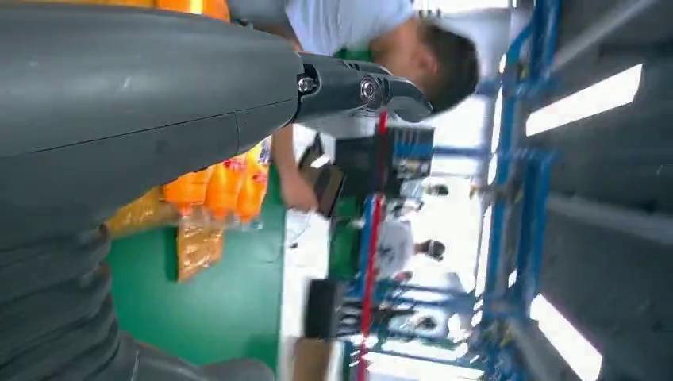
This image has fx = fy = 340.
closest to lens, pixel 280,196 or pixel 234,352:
pixel 234,352
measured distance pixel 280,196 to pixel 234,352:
38.6 centimetres
